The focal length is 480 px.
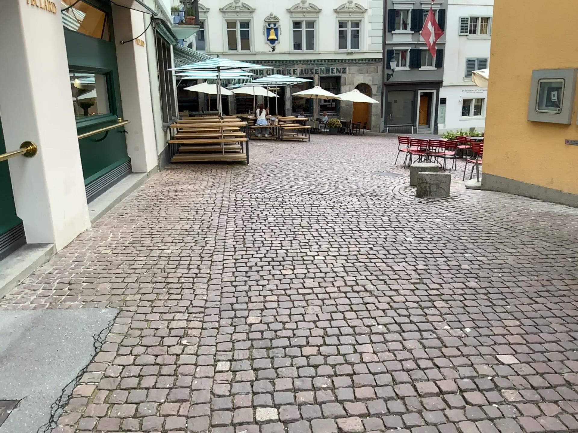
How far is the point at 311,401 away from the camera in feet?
7.74

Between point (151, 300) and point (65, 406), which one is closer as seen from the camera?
point (65, 406)

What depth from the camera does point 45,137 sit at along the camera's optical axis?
4.41 metres

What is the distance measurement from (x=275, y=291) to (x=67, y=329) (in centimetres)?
146

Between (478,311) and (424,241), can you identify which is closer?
(478,311)

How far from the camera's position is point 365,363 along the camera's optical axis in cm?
268

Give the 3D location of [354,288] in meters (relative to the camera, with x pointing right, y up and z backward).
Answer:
(0.54, -0.56, -3.72)

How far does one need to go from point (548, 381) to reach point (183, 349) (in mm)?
2003

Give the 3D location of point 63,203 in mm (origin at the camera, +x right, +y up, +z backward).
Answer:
(-2128, 133, -4629)

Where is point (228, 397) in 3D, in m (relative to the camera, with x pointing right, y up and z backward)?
(-0.28, -0.90, -2.40)

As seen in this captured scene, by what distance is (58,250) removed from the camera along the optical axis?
4543 millimetres

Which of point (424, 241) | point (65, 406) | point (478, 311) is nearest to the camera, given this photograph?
point (65, 406)

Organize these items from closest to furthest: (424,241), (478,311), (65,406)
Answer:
(65,406), (478,311), (424,241)

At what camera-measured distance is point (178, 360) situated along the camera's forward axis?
2719 millimetres

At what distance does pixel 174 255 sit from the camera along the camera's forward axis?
4473 mm

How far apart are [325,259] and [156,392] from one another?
2276 mm

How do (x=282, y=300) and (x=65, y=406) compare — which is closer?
(x=65, y=406)

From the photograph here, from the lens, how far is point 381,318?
10.5 feet

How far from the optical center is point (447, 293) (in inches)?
142

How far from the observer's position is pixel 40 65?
438 centimetres

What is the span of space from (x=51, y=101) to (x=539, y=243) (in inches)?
197

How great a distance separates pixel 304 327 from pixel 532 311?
5.21 ft

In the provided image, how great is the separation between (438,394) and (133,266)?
9.10 feet
